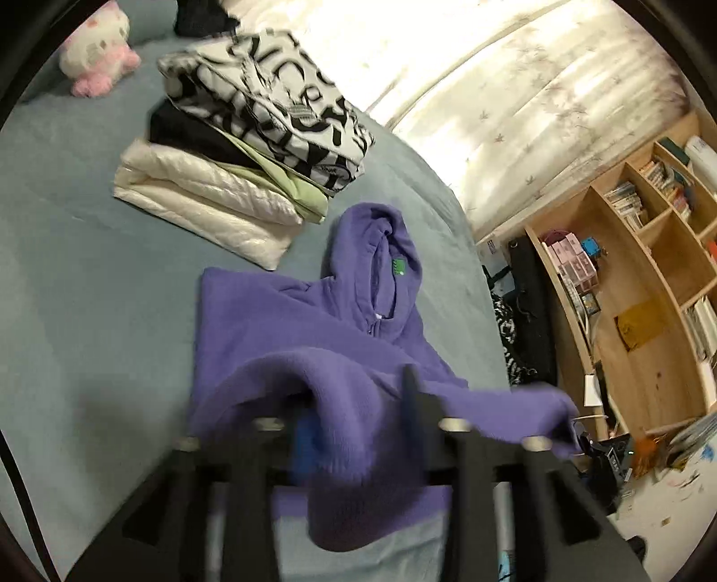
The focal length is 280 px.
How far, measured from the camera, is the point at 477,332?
74.1cm

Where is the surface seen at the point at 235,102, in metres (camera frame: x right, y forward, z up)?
(-0.129, 0.215, 0.216)

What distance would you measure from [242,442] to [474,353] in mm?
707

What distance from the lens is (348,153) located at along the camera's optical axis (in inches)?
11.79

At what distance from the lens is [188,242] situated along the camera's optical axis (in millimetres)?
300

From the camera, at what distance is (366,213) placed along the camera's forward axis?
534 millimetres

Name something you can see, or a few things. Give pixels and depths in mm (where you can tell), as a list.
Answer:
- grey-blue bed [67, 269]
- pink plush toy [97, 54]
- purple hoodie [314, 331]: 330 mm

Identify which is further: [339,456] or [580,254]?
[580,254]

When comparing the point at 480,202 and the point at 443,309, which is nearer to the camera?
the point at 443,309

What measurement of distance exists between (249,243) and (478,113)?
124.6cm

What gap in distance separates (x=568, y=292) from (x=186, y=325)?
4.241ft

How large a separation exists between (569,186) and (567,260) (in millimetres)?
447

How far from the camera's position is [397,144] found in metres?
1.033

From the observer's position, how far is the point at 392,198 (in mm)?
736

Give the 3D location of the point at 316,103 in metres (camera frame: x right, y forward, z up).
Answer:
(-0.063, 0.341, 0.311)

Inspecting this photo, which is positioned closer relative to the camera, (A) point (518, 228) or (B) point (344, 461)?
(B) point (344, 461)

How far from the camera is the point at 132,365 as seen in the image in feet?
0.650

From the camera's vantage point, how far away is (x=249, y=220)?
331 millimetres
